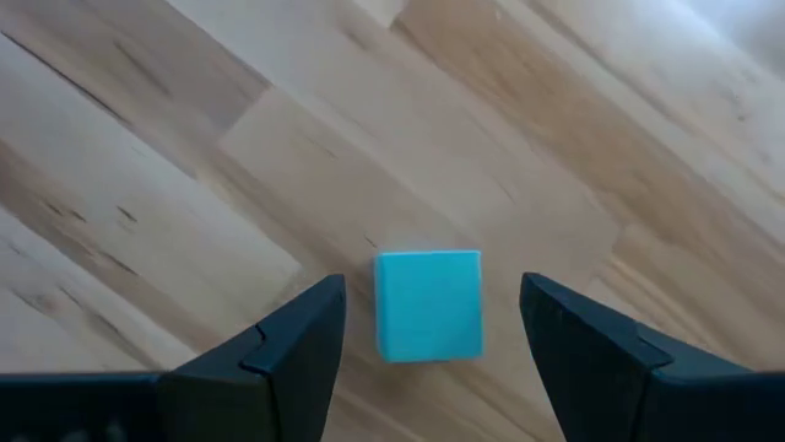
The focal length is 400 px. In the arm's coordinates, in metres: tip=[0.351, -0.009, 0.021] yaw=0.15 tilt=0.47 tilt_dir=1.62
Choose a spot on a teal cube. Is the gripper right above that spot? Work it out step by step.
Teal cube: at (427, 305)
Spot straight below the gripper: (436, 289)
Error right in the picture: about -0.002 m
Error up in the picture: about -0.004 m
Picture right, in the arm's axes = (cos(yaw), sin(yaw)) = (cos(0.15), sin(0.15)) = (0.989, 0.149)
Picture up, in the arm's axes = (-sin(yaw), cos(yaw)) = (-0.149, 0.989)
Move = error right * picture right + error up * picture up = -0.002 * (0.989, 0.149) + (-0.004) * (-0.149, 0.989) = (-0.001, -0.004) m
Goal = tip + move = (0.351, -0.009) + (-0.001, -0.004) = (0.350, -0.013) m
Distance to move = sqrt((-0.001)^2 + (-0.004)^2) = 0.004 m
Lined up (within 0.02 m)? 0.004 < 0.02, so yes
